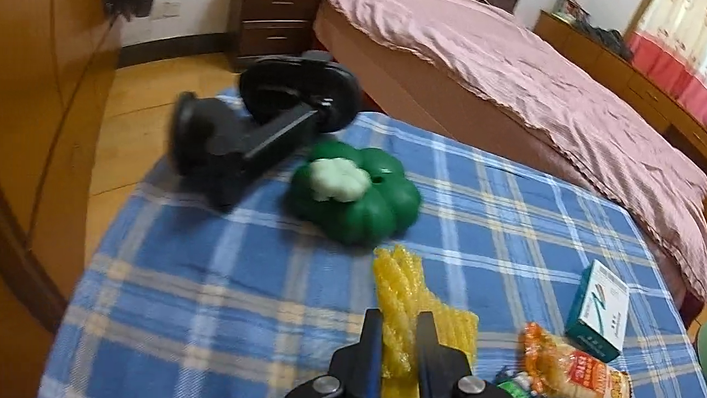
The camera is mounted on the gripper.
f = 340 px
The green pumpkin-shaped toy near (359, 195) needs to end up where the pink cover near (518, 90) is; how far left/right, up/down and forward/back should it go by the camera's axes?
right 36.9 cm, up 40.1 cm, forward 69.1 cm
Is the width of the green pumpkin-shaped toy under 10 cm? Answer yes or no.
yes
